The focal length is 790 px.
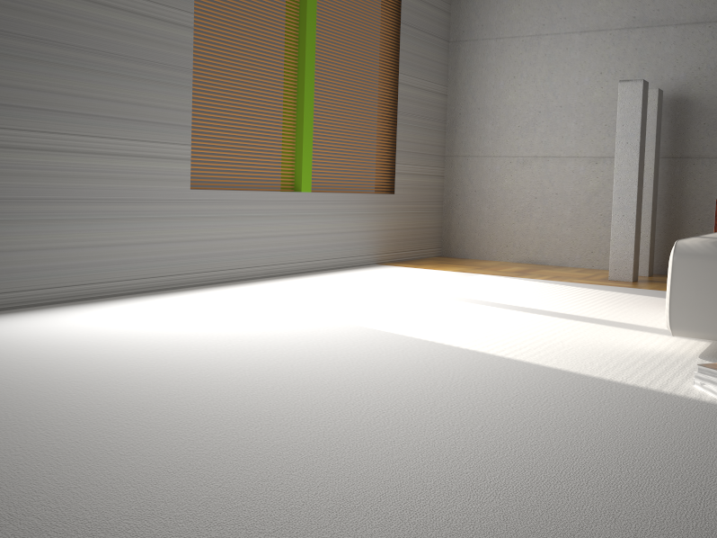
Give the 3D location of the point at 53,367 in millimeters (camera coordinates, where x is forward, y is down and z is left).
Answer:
(3009, 370, 1150)

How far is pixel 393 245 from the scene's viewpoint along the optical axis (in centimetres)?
776

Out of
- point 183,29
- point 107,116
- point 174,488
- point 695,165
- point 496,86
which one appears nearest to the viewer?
point 174,488

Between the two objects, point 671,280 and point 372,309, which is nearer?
point 671,280

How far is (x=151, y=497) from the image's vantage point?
181 centimetres

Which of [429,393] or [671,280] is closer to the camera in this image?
[429,393]

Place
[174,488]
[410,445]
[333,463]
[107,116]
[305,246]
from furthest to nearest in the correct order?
[305,246] → [107,116] → [410,445] → [333,463] → [174,488]

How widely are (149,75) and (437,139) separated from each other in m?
4.06

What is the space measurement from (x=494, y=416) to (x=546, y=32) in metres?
6.20

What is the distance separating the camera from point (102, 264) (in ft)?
15.6

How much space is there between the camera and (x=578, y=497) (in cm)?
190

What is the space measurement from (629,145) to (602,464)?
5.01 m

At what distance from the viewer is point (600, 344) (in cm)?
386

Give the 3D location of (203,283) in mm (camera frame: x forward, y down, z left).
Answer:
(5520, 101, 1076)

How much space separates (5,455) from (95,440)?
0.23 metres

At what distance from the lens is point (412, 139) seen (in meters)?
7.92

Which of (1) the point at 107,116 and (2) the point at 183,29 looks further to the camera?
(2) the point at 183,29

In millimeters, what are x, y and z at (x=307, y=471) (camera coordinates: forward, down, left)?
(2011, 506, 127)

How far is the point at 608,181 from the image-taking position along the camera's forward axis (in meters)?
7.66

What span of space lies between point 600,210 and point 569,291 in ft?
7.02

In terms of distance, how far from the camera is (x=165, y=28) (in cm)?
501

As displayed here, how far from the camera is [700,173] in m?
7.22

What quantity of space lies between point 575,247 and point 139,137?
4.64m
